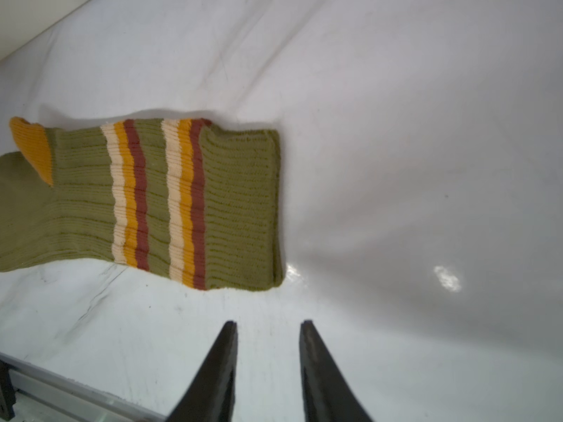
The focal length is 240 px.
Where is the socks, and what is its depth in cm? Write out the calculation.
Location: (156, 205)
Endpoints: (122, 264), (125, 120)
Size in pixels = √((125 - 122)² + (264 - 120)²) = 144 px
Real size ≈ 9.0 cm
Distance = focal length · real size / size in pixels = 240 · 9.0 / 144 = 15.0 cm
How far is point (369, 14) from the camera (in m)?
0.096
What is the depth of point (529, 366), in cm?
9.7
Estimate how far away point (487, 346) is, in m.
0.101
